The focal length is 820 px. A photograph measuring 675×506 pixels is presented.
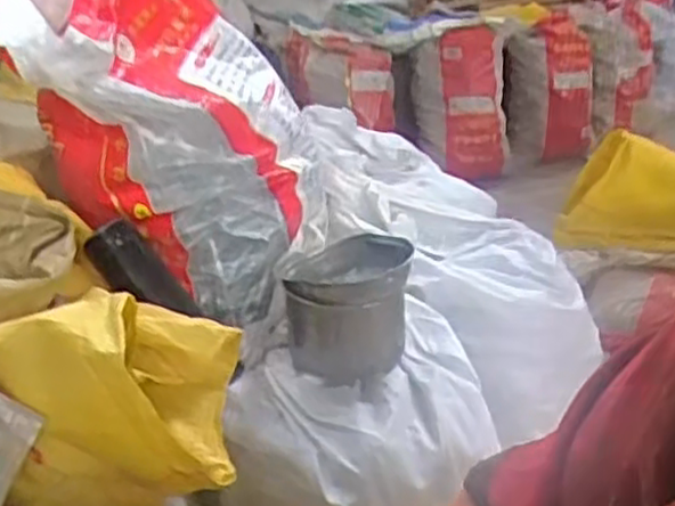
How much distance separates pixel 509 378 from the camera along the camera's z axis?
3.757 ft

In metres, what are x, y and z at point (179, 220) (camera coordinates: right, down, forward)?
(-0.184, -0.038, 0.970)

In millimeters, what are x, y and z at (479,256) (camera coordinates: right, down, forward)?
(207, 6, 1193)

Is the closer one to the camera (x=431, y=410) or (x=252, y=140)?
(x=431, y=410)

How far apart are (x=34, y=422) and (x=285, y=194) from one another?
0.444m

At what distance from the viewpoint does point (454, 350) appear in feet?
3.209

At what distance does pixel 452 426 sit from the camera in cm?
87.3

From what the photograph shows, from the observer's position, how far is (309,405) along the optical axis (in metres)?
0.886

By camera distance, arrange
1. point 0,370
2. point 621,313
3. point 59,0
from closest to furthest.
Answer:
point 0,370 → point 59,0 → point 621,313

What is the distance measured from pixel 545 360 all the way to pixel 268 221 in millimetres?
456

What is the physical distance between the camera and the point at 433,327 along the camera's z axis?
0.997 meters

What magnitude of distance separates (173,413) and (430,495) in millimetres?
264

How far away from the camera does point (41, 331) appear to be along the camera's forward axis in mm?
648

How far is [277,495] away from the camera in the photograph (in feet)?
2.724

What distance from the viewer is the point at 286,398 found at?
0.897 m

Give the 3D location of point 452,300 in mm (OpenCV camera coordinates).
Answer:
(157, 65, 1123)

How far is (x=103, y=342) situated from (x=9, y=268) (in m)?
0.252

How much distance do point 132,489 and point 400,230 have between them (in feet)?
1.949

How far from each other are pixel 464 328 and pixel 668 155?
38.94 inches

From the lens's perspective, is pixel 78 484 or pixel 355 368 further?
pixel 355 368

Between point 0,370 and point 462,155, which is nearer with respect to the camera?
point 0,370

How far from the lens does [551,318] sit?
3.796 feet

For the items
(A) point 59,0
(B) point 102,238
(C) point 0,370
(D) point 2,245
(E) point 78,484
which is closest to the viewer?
(C) point 0,370
